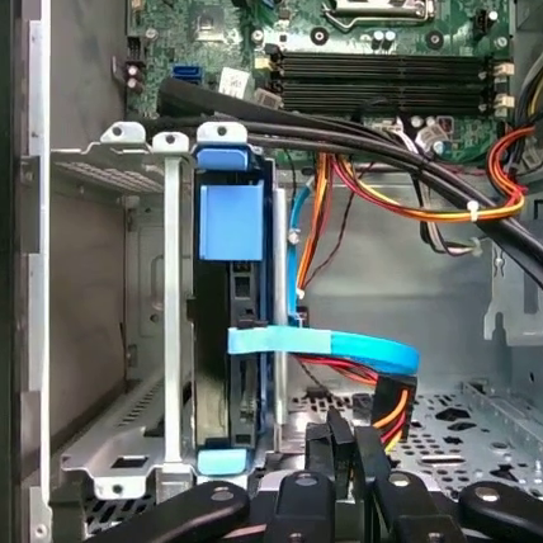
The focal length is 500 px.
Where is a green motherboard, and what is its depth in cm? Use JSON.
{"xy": [185, 23], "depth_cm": 31.5}
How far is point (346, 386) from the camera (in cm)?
32.4
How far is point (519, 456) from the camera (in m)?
0.23
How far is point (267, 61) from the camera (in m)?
0.30
